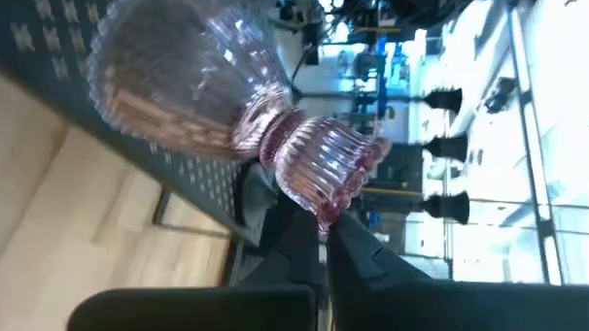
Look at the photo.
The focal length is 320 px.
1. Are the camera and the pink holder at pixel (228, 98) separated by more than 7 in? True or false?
False.
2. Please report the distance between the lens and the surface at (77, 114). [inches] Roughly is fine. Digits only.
6
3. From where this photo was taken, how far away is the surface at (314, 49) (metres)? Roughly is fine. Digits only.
4.26
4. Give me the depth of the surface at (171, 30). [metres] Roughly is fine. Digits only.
0.10
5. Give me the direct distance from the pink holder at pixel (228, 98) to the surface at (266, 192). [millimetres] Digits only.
230
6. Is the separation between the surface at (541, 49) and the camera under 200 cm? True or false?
False.
